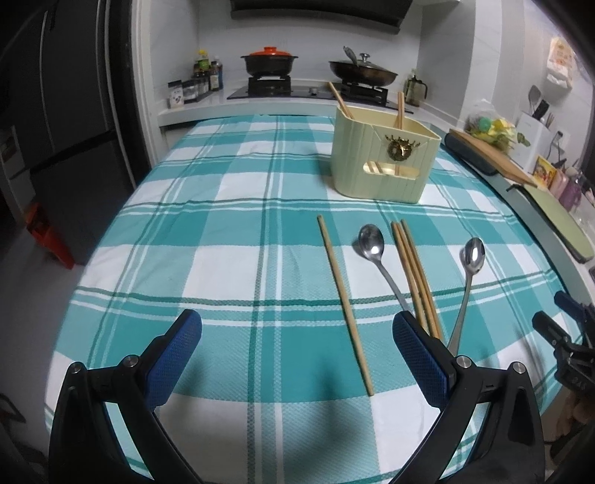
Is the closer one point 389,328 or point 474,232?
point 389,328

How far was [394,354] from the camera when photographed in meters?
0.18

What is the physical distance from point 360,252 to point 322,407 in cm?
18.0

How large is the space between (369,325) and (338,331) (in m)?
0.03

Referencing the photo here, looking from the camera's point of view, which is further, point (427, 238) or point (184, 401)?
point (427, 238)

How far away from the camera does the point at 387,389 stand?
0.512 feet

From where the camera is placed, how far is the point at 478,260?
9.68 inches

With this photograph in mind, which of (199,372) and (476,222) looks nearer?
(199,372)

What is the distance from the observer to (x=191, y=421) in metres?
0.13

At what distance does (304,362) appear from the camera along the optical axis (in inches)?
6.94

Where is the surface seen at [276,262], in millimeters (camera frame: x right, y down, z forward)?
(-21, 17, 253)

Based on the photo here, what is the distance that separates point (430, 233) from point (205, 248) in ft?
1.03

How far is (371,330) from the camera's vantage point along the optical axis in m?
0.20

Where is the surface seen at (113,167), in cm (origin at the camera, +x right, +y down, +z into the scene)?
(-72.3, -31.2, 65.7)

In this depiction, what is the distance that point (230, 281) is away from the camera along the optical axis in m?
0.23

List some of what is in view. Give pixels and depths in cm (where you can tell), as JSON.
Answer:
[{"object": "larger spoon", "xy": [470, 267], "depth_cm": 24.8}, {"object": "dark fridge", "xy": [66, 122]}, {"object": "single chopstick", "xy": [344, 297], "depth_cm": 22.0}, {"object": "small spoon", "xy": [372, 247], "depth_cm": 25.5}, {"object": "cream utensil holder", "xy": [384, 156], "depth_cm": 29.7}, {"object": "teal checked tablecloth", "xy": [223, 238], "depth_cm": 27.5}]

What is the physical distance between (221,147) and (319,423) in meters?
0.53

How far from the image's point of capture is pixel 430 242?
0.948 feet
